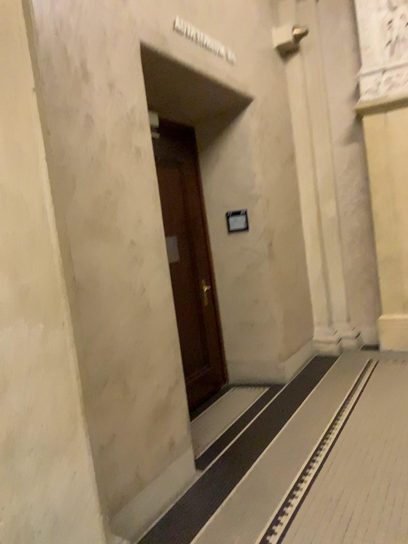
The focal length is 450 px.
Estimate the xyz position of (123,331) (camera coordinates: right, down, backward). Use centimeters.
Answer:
(-43, 32, -237)

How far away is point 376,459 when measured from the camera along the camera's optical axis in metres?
2.77

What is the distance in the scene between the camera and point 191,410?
12.6ft

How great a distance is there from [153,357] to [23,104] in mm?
1536

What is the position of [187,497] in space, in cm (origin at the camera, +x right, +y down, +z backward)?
(-10, 131, -260)

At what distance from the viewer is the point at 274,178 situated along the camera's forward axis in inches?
178

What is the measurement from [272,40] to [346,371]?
347 centimetres

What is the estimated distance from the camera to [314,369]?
4559mm

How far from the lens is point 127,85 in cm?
256

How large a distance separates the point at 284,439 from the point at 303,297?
205 cm

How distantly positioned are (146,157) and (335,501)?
217 cm

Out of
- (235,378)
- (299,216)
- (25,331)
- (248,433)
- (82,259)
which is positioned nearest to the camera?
(25,331)

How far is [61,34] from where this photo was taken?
2119 mm

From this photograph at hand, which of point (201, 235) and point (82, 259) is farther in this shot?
point (201, 235)

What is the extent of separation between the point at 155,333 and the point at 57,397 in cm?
113

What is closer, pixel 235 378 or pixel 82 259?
pixel 82 259

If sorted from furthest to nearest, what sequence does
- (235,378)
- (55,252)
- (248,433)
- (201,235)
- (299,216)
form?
(299,216), (235,378), (201,235), (248,433), (55,252)

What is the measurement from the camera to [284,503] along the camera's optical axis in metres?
2.43

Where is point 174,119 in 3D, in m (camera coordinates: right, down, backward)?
(-0.27, -1.34, -3.99)

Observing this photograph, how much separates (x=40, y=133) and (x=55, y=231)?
35cm

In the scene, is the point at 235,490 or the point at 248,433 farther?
the point at 248,433

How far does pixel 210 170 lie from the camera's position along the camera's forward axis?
435 centimetres

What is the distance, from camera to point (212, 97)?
381 cm
